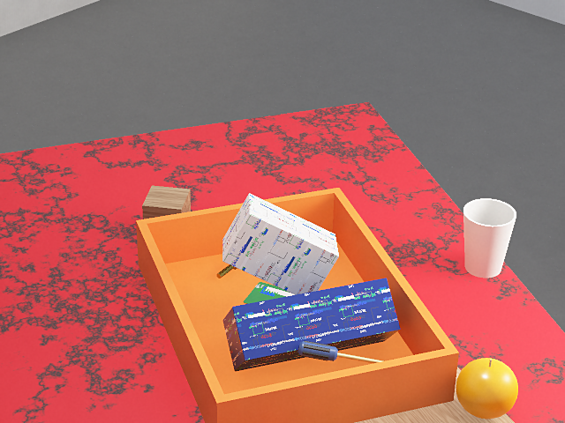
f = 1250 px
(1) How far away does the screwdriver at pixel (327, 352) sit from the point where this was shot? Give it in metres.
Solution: 1.51
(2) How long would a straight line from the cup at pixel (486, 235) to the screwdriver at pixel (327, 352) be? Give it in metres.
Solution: 0.33
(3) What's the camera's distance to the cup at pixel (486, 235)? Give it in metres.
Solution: 1.71
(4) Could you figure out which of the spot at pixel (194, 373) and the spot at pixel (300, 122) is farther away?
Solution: spot at pixel (300, 122)
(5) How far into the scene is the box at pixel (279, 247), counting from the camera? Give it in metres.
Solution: 1.58
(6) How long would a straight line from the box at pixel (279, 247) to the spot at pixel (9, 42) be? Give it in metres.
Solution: 3.15
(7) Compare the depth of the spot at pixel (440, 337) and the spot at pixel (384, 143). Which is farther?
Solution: spot at pixel (384, 143)
